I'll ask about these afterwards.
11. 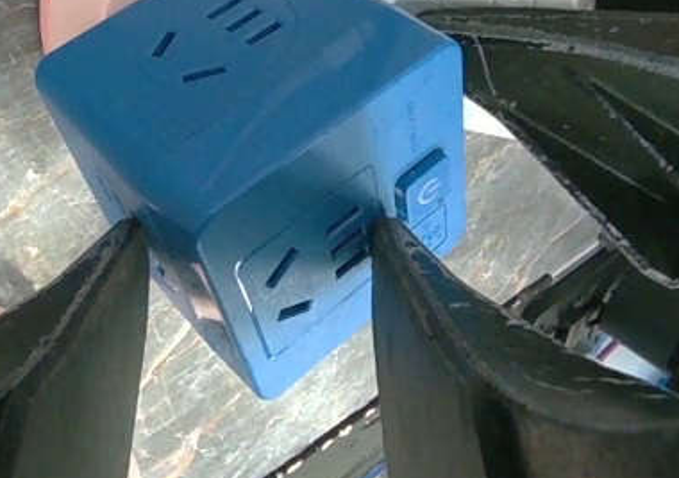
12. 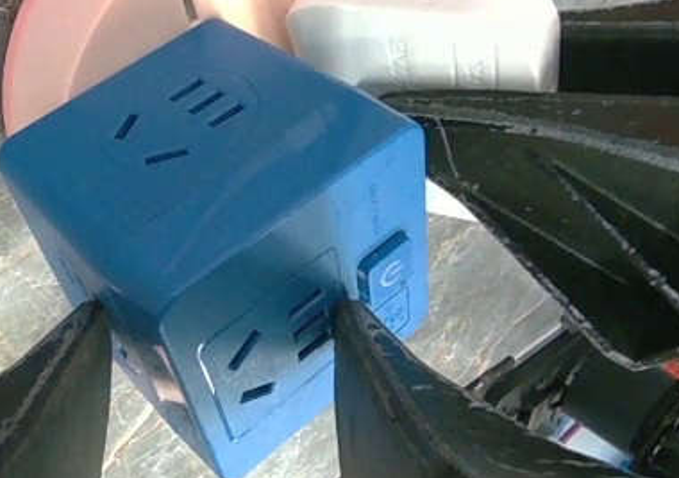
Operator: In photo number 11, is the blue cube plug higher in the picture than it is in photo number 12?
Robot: yes
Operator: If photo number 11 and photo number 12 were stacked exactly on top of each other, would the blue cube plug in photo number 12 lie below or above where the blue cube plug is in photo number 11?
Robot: below
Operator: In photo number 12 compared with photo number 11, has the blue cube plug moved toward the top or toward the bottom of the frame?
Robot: toward the bottom
